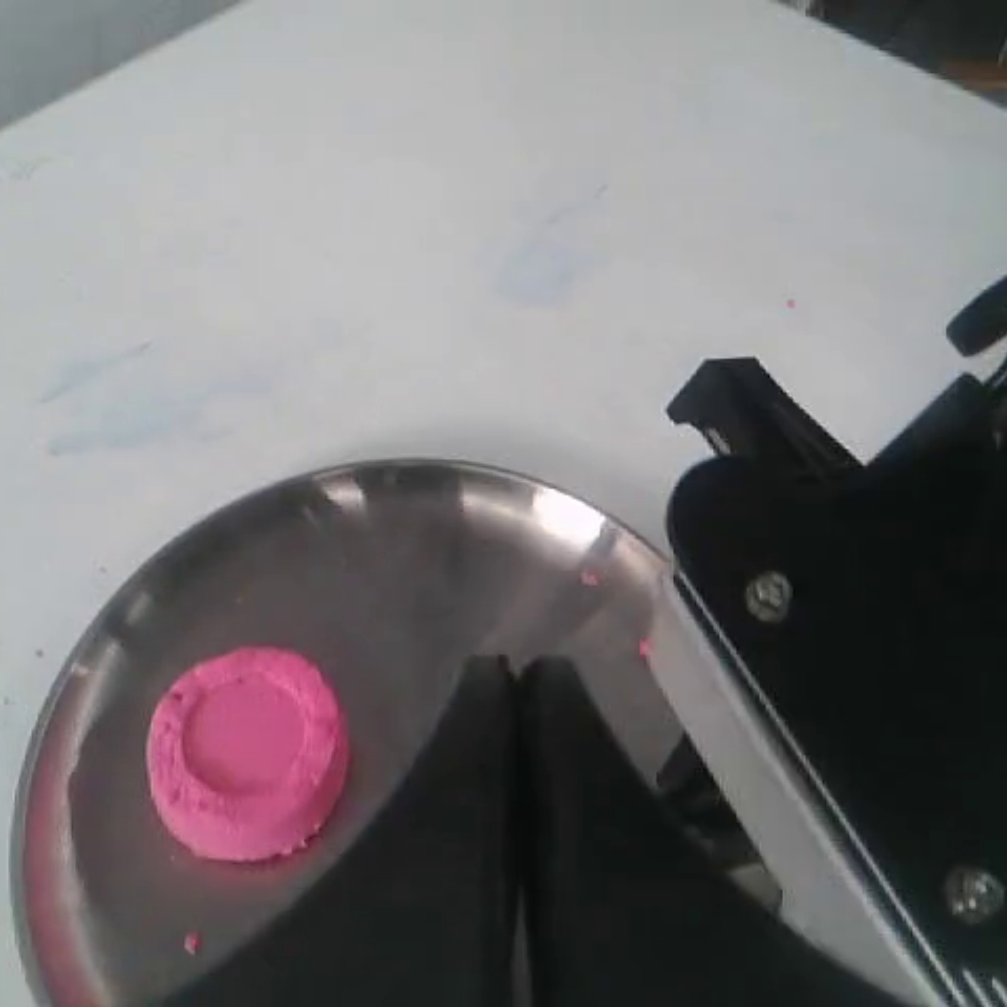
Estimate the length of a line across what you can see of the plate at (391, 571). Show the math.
True size ≈ 25.5 cm
Opposite edges: (13, 832), (651, 548)
Size in the image = √((651 − 13)² + (832 − 548)²) = 698 px
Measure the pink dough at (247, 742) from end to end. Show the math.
True size ≈ 7.0 cm
Opposite edges: (247, 649), (247, 861)
Size in the image = 861 − 649 = 212 px
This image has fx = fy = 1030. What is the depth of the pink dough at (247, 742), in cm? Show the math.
Depth = focal length × true size ÷ size in the image = 1030 × 7.0 ÷ 212 = 34.0 cm
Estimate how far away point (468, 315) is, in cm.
52.4
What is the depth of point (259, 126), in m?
0.602
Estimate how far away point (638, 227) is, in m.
0.577
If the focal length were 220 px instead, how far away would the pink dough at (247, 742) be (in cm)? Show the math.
Depth = focal length × true size ÷ size in the image = 220 × 7.0 ÷ 212 = 7.3 cm
